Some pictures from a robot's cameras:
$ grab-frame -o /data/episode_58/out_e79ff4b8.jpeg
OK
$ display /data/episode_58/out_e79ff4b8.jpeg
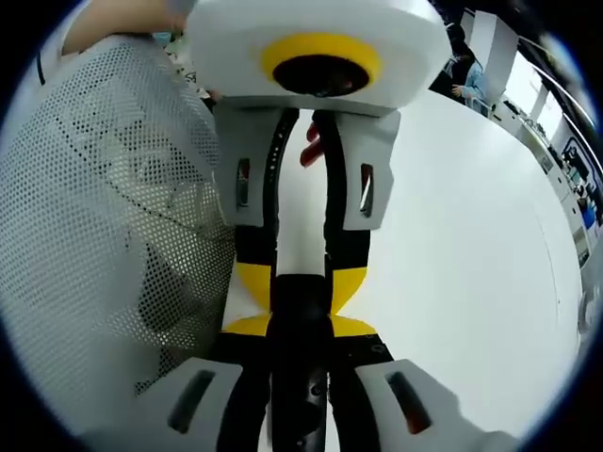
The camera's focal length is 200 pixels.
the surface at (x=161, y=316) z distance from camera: 4.5 inches
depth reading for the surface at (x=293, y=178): 8.2 inches
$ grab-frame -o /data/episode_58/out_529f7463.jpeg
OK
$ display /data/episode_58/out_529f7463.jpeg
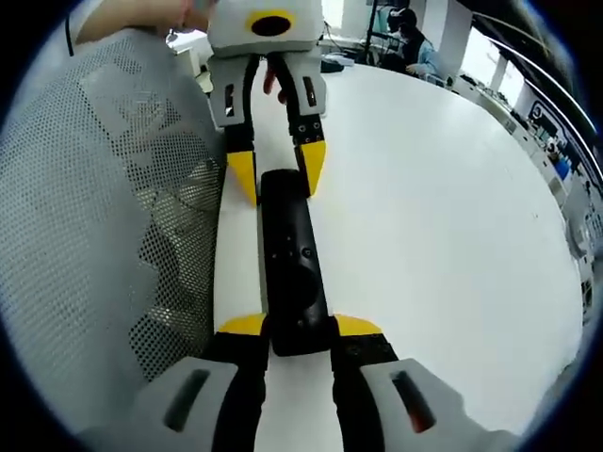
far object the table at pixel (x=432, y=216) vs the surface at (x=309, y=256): The table at pixel (x=432, y=216)
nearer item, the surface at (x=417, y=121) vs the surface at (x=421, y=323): The surface at (x=421, y=323)
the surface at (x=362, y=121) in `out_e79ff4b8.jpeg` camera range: 3.2 inches
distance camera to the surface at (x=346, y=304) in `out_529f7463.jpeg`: 5.1 inches
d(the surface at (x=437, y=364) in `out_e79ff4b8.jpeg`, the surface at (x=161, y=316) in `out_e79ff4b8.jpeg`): 9.1 inches
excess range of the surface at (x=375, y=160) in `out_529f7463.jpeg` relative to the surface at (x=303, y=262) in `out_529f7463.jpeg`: 3.1 inches
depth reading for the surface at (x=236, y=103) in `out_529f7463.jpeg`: 4.8 inches
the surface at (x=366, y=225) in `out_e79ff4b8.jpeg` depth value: 4.0 inches
